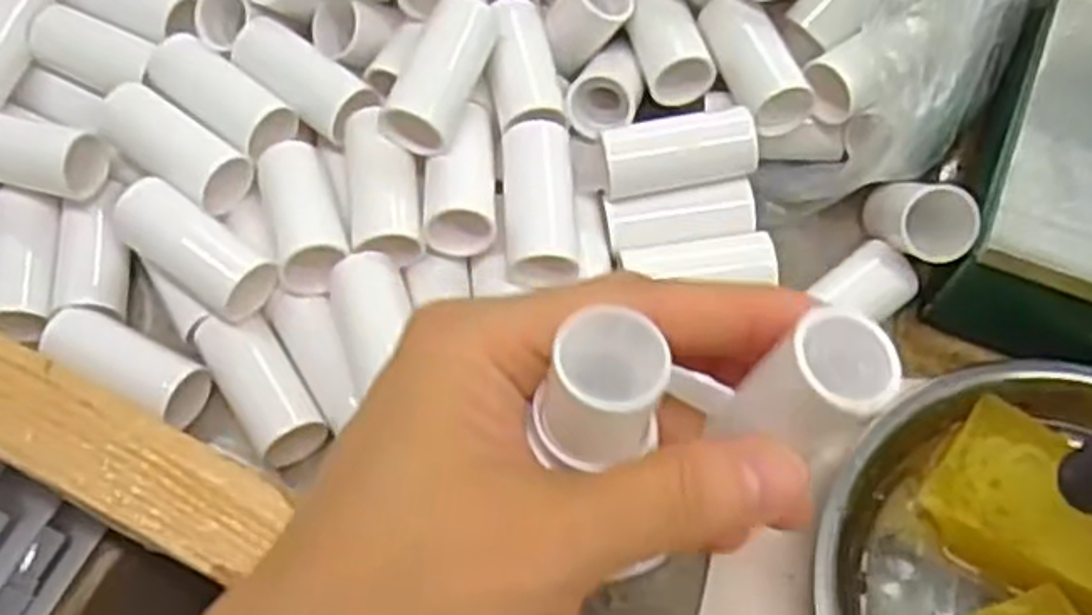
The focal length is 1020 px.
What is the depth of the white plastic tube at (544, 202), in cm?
30.1
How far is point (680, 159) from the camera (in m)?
0.30
